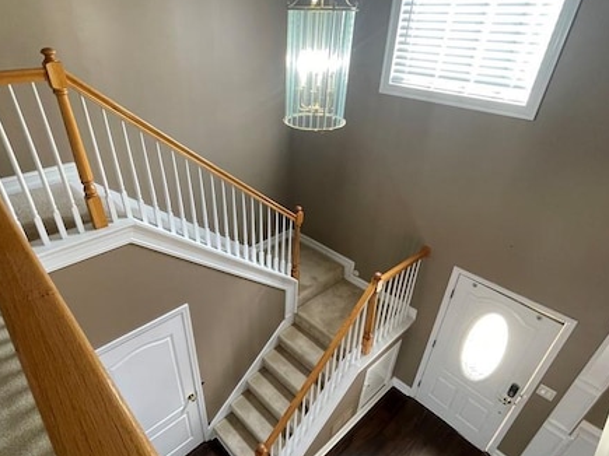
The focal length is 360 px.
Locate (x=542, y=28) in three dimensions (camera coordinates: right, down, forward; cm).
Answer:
(153, -128, 258)

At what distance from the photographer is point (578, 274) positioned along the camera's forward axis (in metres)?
2.79

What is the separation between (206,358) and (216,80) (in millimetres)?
2611

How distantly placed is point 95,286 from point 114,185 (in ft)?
3.86

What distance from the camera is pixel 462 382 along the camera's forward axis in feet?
12.2

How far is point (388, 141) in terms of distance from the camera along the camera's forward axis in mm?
3555

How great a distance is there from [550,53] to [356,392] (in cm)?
313

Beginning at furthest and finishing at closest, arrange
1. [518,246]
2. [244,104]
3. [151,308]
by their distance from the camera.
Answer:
[244,104], [518,246], [151,308]

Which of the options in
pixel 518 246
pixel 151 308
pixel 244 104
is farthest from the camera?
pixel 244 104

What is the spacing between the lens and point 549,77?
8.53 ft

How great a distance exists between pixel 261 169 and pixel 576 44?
2.84 m

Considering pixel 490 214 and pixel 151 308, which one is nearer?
pixel 151 308

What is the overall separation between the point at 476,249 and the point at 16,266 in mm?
3326

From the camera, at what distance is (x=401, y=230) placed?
3.72 m

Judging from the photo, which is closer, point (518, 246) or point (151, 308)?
point (151, 308)

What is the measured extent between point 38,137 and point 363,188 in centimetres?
288

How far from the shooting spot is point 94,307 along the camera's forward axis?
87.1 inches

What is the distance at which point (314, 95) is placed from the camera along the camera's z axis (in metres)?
2.57

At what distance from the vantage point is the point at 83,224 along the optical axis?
80.5 inches

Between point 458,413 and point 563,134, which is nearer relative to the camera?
point 563,134

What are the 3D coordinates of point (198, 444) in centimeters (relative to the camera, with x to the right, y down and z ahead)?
(-113, 229, 361)

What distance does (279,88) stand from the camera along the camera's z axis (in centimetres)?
404

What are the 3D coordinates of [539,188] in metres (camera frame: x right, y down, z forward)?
(1.70, -0.28, 2.82)
